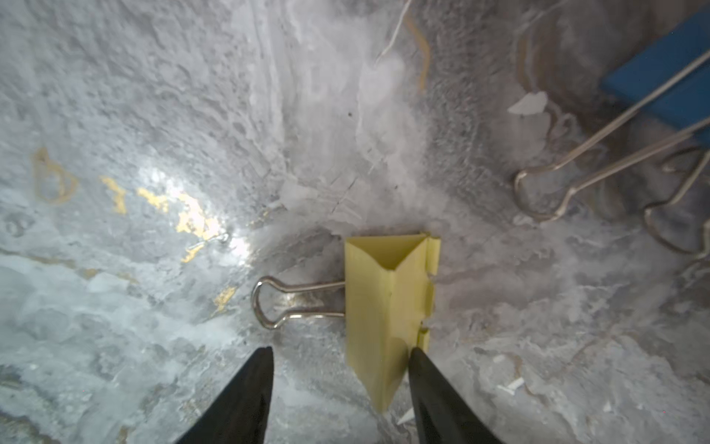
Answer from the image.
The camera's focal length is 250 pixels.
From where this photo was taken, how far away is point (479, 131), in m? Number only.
0.083
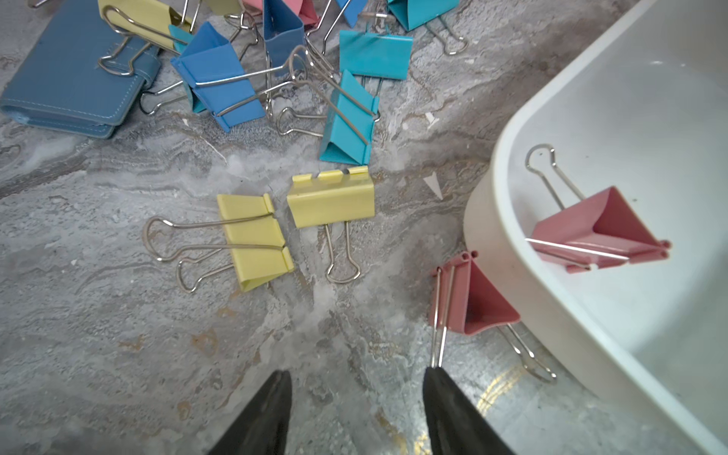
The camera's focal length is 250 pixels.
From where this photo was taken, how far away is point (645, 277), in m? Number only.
0.151
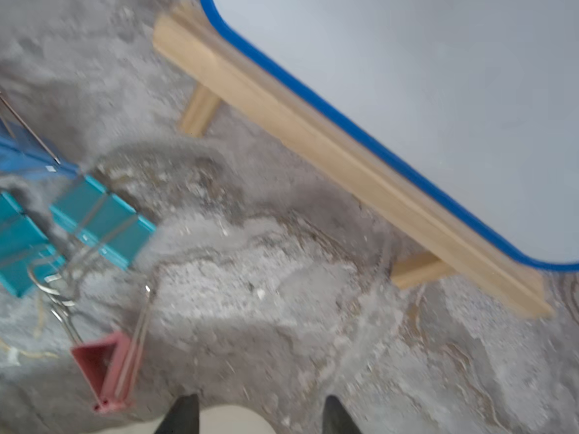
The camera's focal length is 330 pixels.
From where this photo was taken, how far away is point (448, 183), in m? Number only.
0.164
